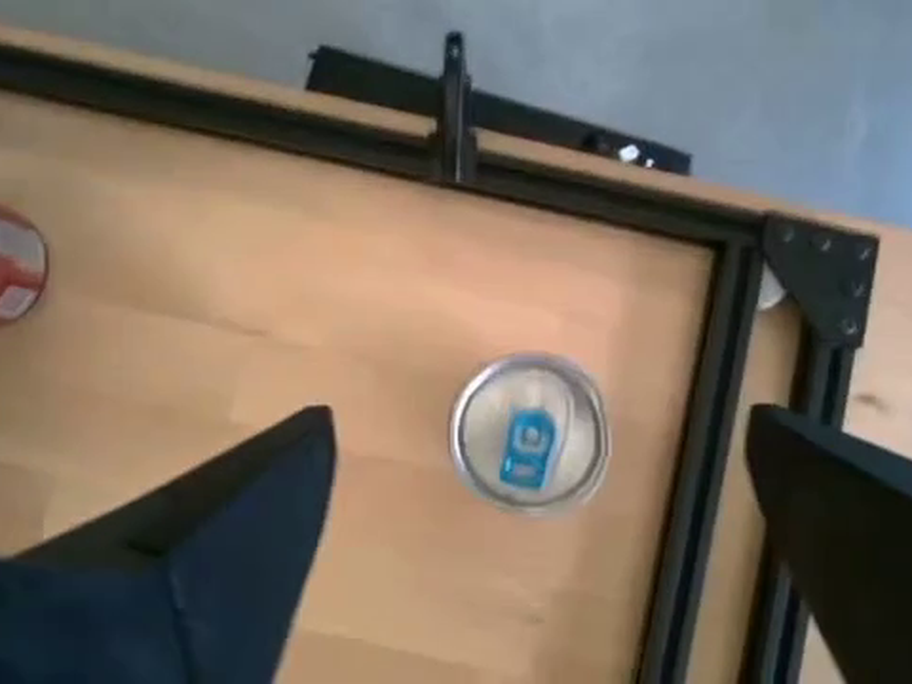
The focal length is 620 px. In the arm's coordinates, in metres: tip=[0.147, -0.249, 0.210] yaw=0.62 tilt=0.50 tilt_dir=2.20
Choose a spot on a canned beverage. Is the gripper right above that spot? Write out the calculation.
Canned beverage: at (529, 418)
Spot straight below the gripper: (502, 434)
Error right in the picture: about 0.014 m
Error up in the picture: about 0.009 m
Picture right, in the arm's axes = (cos(yaw), sin(yaw)) = (cos(0.62), sin(0.62)) = (0.814, 0.581)
Picture up, in the arm's axes = (-sin(yaw), cos(yaw)) = (-0.581, 0.814)
Move = error right * picture right + error up * picture up = 0.014 * (0.814, 0.581) + 0.009 * (-0.581, 0.814) = (0.006, 0.015) m
Goal = tip + move = (0.147, -0.249) + (0.006, 0.015) = (0.153, -0.234) m
Distance to move = sqrt(0.006^2 + 0.015^2) = 0.016 m
Lined up (within 0.02 m)? 0.016 < 0.02, so yes
